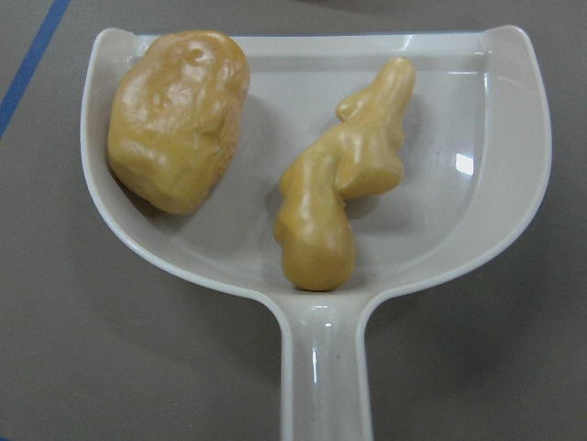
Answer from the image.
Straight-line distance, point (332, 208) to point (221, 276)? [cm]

6.9 cm

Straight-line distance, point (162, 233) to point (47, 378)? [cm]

9.1 cm

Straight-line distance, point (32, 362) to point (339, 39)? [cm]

24.5 cm

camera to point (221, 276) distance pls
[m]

0.220 m

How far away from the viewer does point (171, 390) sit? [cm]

21.1 cm

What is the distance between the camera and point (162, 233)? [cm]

22.6 cm

